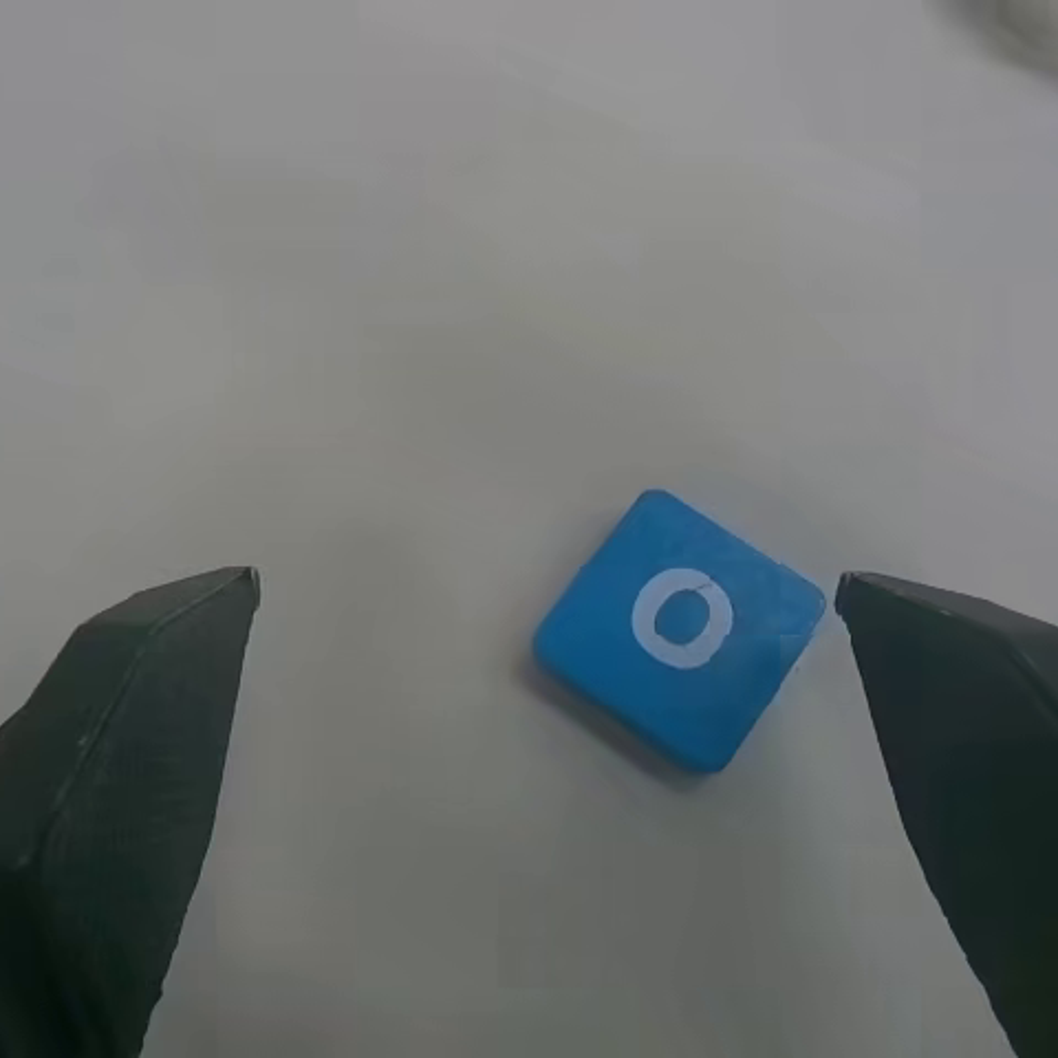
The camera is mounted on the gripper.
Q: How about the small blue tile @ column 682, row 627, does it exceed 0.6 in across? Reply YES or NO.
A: YES.
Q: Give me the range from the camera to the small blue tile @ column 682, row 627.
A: Approximately 4 in.
